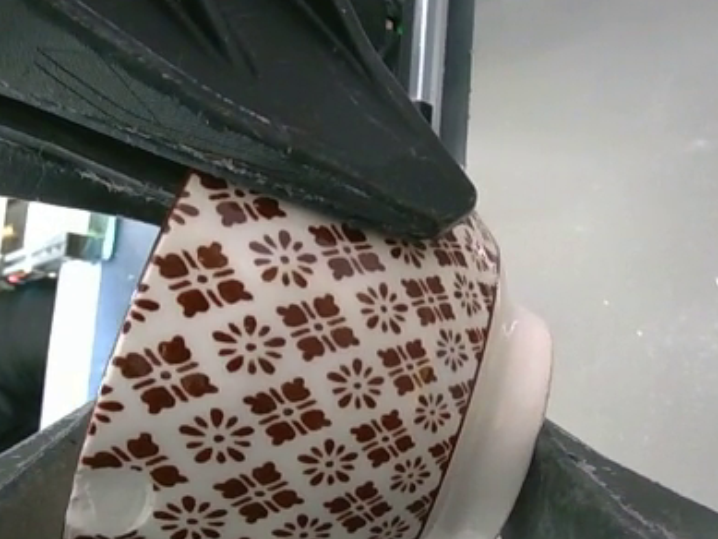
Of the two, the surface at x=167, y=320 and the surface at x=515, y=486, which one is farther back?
The surface at x=515, y=486
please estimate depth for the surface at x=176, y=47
3.3 in
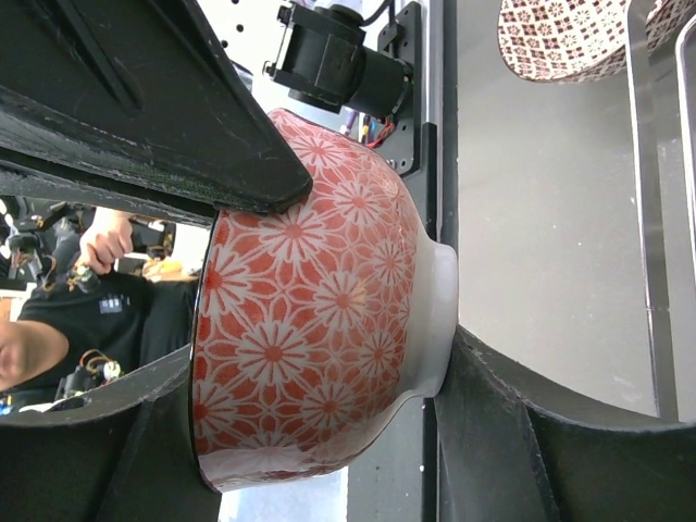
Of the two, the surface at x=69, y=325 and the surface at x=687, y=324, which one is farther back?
The surface at x=69, y=325
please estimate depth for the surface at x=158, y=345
44.8 in
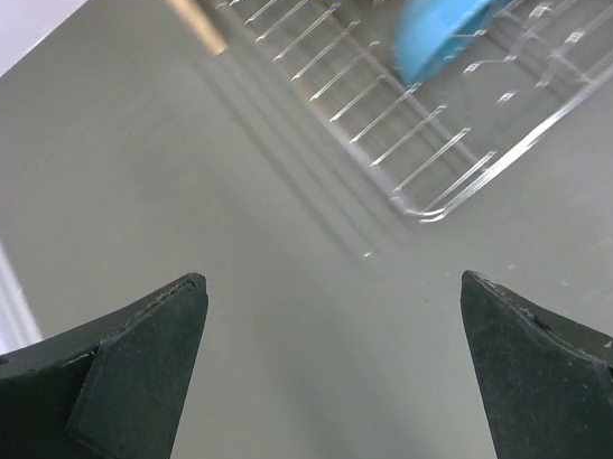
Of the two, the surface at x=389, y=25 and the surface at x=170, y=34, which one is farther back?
The surface at x=170, y=34
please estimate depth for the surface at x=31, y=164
20.5 in
